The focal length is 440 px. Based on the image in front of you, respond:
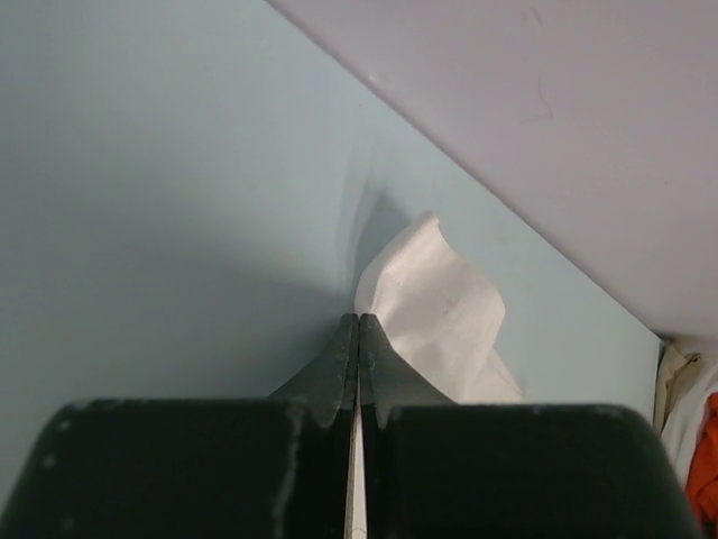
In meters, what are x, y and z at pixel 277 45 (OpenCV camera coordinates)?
(-0.024, -0.066, 0.130)

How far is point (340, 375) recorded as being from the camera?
0.09 meters

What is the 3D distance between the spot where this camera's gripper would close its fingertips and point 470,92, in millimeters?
90

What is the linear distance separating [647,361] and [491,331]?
38.8cm

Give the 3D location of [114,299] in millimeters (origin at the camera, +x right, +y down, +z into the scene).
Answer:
(-56, 7, 100)

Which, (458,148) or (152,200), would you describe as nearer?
(152,200)

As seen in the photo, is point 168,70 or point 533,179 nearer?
point 168,70

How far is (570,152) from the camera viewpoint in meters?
0.18

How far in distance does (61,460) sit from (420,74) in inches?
5.91

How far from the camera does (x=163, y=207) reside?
10.7 cm

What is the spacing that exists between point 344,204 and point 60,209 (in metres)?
0.08

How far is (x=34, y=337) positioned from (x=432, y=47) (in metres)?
0.13

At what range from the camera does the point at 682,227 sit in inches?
8.79

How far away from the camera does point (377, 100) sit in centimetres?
16.0

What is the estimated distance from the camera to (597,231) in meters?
0.25

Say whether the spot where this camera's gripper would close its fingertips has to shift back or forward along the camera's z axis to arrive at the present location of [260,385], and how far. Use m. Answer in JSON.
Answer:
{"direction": "back", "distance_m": 0.021}

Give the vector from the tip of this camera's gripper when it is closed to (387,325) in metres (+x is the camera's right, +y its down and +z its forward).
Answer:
(0.012, 0.003, 0.011)

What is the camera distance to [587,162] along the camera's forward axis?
0.18 meters

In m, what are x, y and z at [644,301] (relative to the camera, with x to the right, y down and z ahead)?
(0.250, 0.030, 0.379)

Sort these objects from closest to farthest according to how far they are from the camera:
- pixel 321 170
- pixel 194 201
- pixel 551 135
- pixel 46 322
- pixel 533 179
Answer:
pixel 46 322 < pixel 194 201 < pixel 321 170 < pixel 551 135 < pixel 533 179

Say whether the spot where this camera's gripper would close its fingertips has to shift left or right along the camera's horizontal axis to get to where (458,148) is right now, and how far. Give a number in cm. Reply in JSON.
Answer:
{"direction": "right", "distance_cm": 4.5}

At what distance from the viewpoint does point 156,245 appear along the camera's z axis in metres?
0.11

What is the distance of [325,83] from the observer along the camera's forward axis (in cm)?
14.3

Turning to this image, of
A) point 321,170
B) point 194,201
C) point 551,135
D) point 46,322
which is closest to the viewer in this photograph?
point 46,322

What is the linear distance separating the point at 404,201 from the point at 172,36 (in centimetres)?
9.5

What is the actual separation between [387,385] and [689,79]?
0.13m

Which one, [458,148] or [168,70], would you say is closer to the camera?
[168,70]
